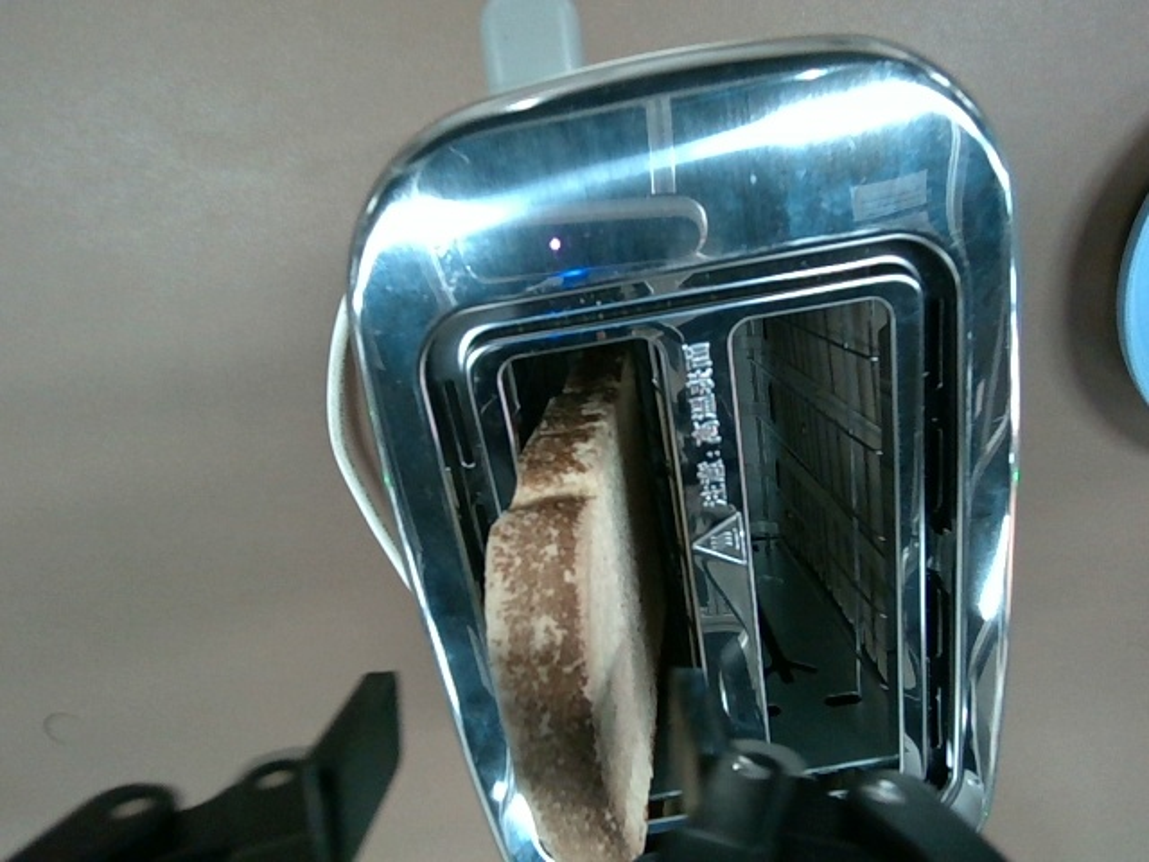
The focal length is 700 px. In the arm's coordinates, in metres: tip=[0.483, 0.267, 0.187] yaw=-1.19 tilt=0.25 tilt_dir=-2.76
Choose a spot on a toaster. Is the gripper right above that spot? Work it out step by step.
Toaster: pixel (776, 219)
Spot straight below the gripper: (536, 701)
Gap right in the image ~ 0.054 m
Gap up in the image ~ 0.108 m
Image right, in the arm's axes = (cos(yaw), sin(yaw)) = (cos(-1.19), sin(-1.19)) = (0.372, -0.928)
Image up, in the arm's axes = (-sin(yaw), cos(yaw)) = (0.928, 0.372)
Move = gap right * image right + gap up * image up = 0.054 * (0.372, -0.928) + 0.108 * (0.928, 0.372) = (0.120, -0.010) m
Target = tip + move = (0.483, 0.267) + (0.120, -0.010) = (0.603, 0.257) m
Length of the move = sqrt(0.120**2 + (-0.010)**2) = 0.120 m
Lined up (within 0.02 m)? 0.120 >= 0.02, so no
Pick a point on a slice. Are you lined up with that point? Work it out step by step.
Slice: pixel (571, 552)
Spot straight below the gripper: (536, 701)
Gap right in the image ~ 0.010 m
Gap up in the image ~ 0.048 m
Image right, in the arm's axes = (cos(yaw), sin(yaw)) = (cos(-1.19), sin(-1.19)) = (0.372, -0.928)
Image up, in the arm's axes = (-sin(yaw), cos(yaw)) = (0.928, 0.372)
Move = gap right * image right + gap up * image up = 0.010 * (0.372, -0.928) + 0.048 * (0.928, 0.372) = (0.048, 0.009) m
Target = tip + move = (0.483, 0.267) + (0.048, 0.009) = (0.531, 0.276) m
Length of the move = sqrt(0.048**2 + 0.009**2) = 0.049 m
Lined up (within 0.02 m)? 0.049 >= 0.02, so no
